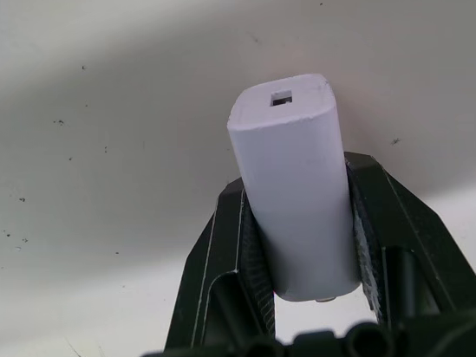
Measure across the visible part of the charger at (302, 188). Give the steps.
Physical size: about 2.1 cm
Edge pixels: (247, 197), (347, 182)
Apparent size = sqrt((347 - 247)^2 + (197 - 182)^2) = 101 px
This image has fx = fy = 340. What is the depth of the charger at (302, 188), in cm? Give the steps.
Distance from the camera = focal length * physical size / apparent size = 340 * 2.1 / 101 = 7.1 cm
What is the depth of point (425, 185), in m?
0.104
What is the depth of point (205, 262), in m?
0.064
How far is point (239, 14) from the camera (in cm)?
8.7
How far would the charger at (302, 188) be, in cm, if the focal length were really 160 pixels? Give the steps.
Distance from the camera = focal length * physical size / apparent size = 160 * 2.1 / 101 = 3.3 cm
